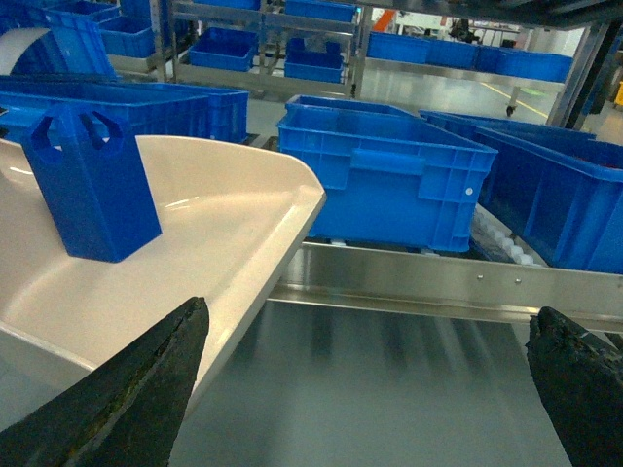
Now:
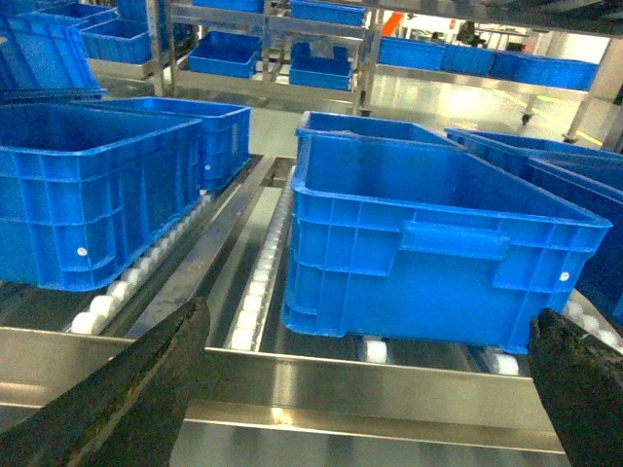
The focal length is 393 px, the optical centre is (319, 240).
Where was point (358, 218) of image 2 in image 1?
[321, 146]
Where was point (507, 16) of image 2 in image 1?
[468, 11]
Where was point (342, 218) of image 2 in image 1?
[310, 146]
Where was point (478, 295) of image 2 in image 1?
[409, 205]
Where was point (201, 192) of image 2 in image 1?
hidden
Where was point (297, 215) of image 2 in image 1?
[280, 145]
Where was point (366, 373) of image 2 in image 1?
[328, 252]
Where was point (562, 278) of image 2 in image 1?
[467, 192]
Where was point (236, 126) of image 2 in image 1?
[235, 106]
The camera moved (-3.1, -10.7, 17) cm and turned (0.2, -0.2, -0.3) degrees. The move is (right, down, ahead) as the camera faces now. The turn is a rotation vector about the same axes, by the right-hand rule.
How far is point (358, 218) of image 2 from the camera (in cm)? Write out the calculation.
Same point in image 1: (321, 146)
Lens distortion: small
With the camera's turn undone = (321, 146) rotated by (-0.2, 0.2, 0.3) degrees = (323, 147)
Disparity in y = 147 - 218 = -71 px
Pixels from centre = 147 - 240 = -93 px
Depth = (focal length × move down - pixels from centre × move ahead) / disparity = (393 × (-10.7) - (-93) × 17) / (-71) = (-4205.1 - (-1581)) / (-71) = -2624.1 / (-71) = 37.0 cm
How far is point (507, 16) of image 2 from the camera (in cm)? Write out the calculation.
Same point in image 1: (468, 11)
Lens distortion: small
With the camera's turn undone = (468, 11) rotated by (-0.2, 0.2, 0.3) degrees = (470, 13)
Disparity in x = 470 - 507 = -37 px
Pixels from centre = 470 - 319 = 151 px
Depth = (focal length × move right - pixels from centre × move ahead) / disparity = (393 × (-3.1) - 151 × 17) / (-37) = (-1218.3 - 2567) / (-37) = -3785.3 / (-37) = 102.3 cm
